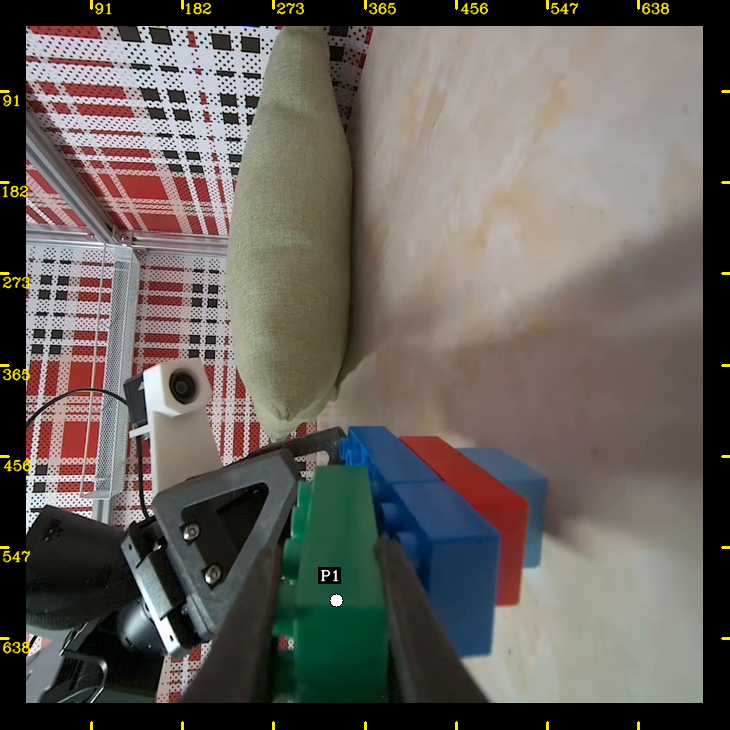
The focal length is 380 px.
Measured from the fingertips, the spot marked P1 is 2.8 centimetres away.
